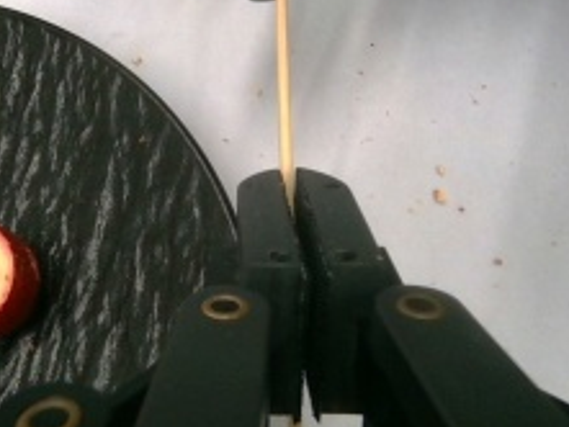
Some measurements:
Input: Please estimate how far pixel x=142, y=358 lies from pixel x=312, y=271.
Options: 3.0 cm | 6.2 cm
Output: 6.2 cm
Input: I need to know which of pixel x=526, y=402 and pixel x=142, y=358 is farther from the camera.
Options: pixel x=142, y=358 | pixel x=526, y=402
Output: pixel x=142, y=358
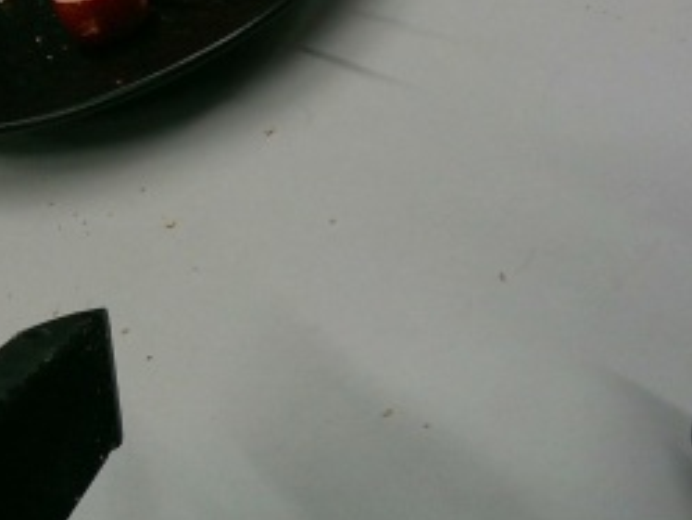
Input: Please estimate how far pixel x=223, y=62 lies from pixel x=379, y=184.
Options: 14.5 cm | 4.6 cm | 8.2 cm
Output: 8.2 cm
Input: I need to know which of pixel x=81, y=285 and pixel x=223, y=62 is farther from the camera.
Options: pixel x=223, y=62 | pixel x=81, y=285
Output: pixel x=223, y=62
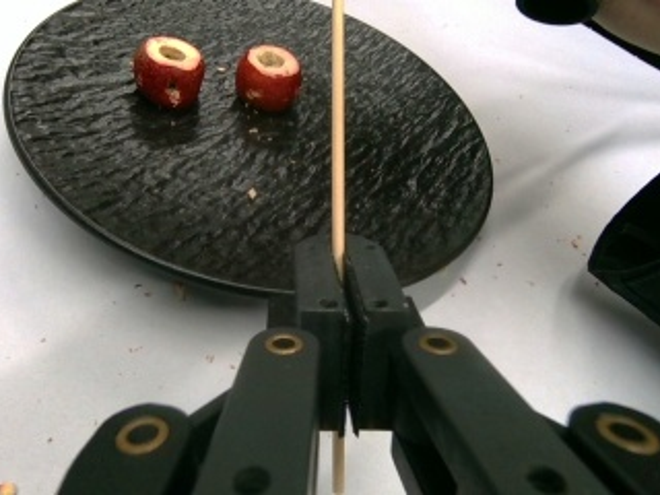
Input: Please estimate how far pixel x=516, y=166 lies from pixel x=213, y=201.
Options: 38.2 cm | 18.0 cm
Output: 18.0 cm
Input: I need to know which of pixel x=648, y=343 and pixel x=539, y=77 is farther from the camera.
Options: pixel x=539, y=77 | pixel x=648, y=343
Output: pixel x=539, y=77
